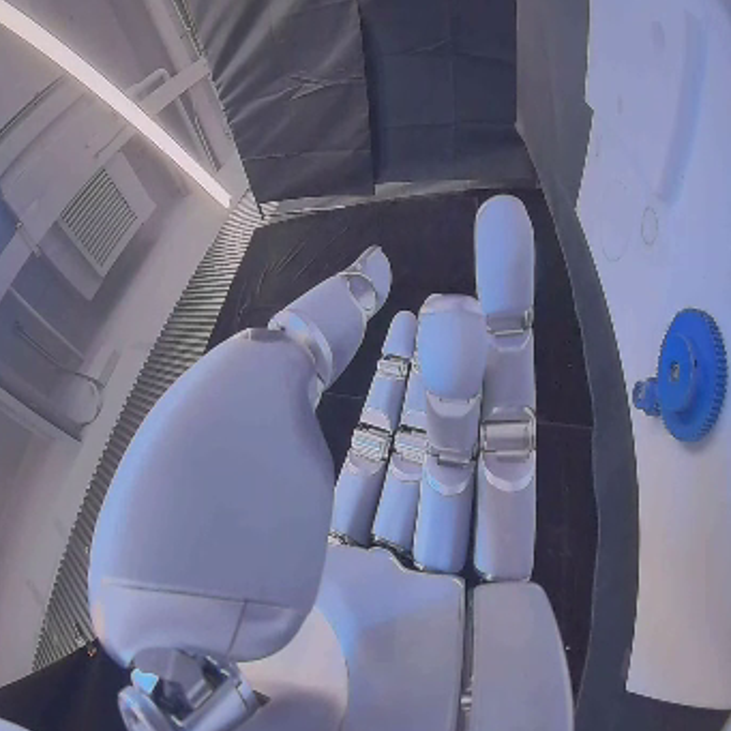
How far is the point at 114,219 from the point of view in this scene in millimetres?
1460

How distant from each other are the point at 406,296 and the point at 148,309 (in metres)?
1.678

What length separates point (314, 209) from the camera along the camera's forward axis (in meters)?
1.417

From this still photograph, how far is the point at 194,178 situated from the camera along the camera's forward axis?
5.285 feet

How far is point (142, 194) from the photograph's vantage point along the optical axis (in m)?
1.633

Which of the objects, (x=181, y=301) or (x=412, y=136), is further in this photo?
(x=181, y=301)

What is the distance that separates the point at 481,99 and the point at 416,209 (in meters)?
0.444

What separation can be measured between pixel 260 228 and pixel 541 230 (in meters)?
1.389

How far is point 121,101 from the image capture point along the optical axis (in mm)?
893

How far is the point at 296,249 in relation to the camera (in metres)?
1.307

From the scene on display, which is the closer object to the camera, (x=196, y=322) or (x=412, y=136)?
(x=412, y=136)

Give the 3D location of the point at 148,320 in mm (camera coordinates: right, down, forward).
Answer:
(-1407, -252, 1554)

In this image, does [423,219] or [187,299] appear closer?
[423,219]

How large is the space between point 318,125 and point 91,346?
178.3 cm

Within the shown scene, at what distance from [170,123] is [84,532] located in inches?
99.77

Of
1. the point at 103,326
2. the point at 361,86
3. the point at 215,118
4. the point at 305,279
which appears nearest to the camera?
the point at 361,86

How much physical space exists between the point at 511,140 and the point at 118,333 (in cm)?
228.5

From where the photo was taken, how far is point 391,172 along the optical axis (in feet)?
3.793

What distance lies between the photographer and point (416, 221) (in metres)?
1.138

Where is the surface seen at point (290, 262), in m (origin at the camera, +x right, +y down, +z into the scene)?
(-0.338, -0.384, 1.281)

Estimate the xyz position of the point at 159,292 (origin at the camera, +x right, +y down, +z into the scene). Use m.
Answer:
(-1.387, -0.418, 1.635)

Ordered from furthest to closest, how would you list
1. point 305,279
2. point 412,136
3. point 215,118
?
point 215,118 → point 305,279 → point 412,136

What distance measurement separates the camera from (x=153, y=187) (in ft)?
5.634
